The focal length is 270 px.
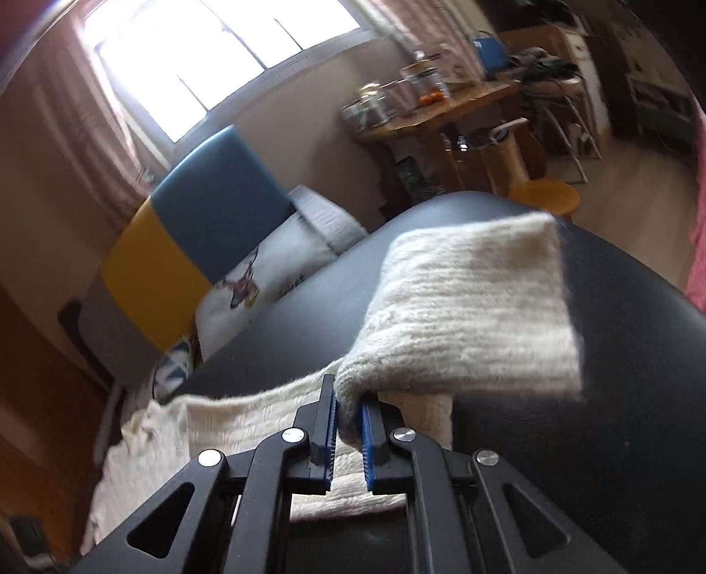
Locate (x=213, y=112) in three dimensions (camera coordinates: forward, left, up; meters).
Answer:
(0.829, 0.571, 0.837)

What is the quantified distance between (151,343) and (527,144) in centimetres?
162.7

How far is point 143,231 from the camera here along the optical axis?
73.1cm

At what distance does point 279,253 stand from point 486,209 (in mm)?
527

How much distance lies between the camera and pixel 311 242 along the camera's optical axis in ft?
2.15

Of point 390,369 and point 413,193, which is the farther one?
point 413,193

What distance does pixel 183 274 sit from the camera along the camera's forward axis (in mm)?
808

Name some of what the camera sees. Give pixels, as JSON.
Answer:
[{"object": "sleeve", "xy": [468, 318]}]

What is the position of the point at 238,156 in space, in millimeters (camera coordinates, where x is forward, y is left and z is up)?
(725, 352, 490)

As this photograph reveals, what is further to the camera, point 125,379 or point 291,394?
point 125,379

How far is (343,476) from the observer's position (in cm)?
15.1

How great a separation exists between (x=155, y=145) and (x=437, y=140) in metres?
1.13

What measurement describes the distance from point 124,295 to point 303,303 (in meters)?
0.93

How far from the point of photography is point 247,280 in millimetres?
678

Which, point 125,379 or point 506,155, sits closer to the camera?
point 506,155

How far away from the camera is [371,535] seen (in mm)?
117

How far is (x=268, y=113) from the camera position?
2.848 ft

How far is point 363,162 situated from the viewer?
105.7 centimetres
